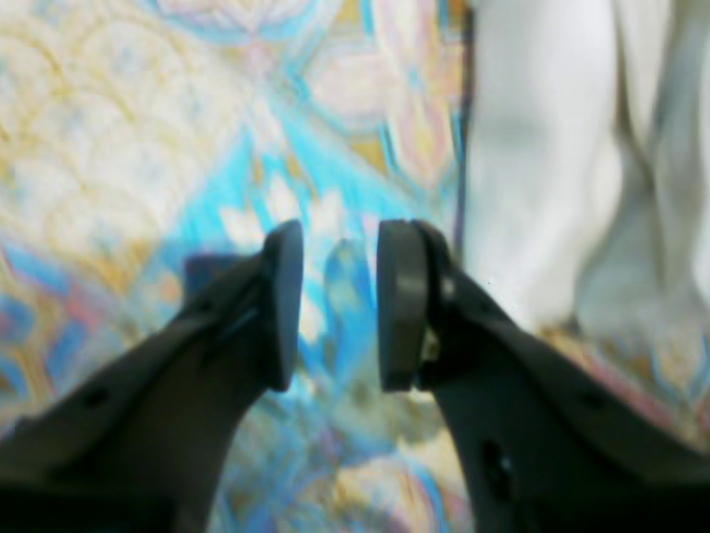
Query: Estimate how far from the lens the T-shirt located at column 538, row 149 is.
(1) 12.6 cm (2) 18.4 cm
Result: (2)
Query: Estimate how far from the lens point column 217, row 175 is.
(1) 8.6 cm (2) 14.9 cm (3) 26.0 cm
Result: (2)
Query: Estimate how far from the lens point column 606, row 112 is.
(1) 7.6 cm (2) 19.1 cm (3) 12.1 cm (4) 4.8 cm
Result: (2)
